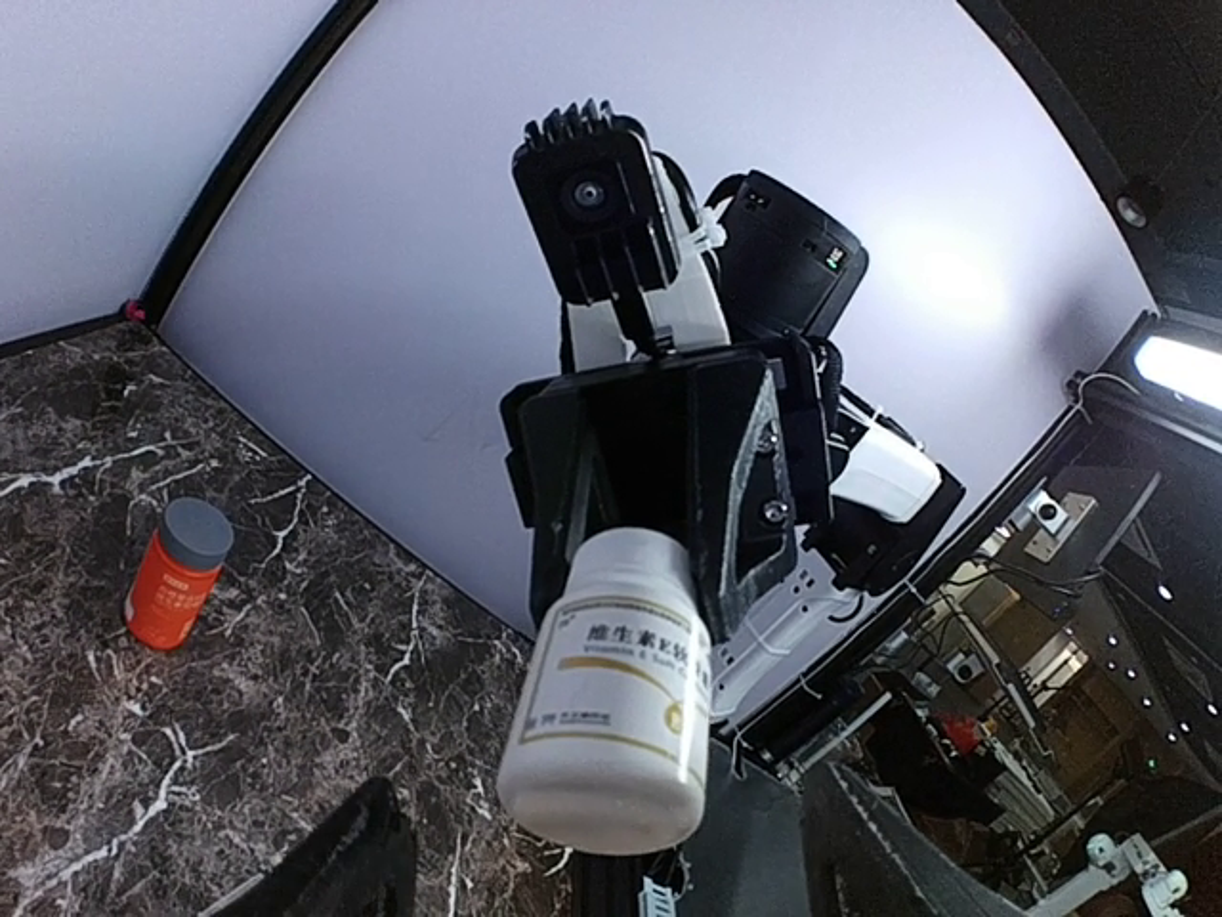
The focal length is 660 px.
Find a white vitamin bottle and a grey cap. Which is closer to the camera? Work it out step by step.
White vitamin bottle: at (604, 763), depth ≈ 8.8 cm
Grey cap: at (197, 533), depth ≈ 36.8 cm
Comparison: 8.8 < 36.8
Closer: white vitamin bottle
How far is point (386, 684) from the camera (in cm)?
54.5
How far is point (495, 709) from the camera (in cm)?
63.0
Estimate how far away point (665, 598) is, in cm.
11.7
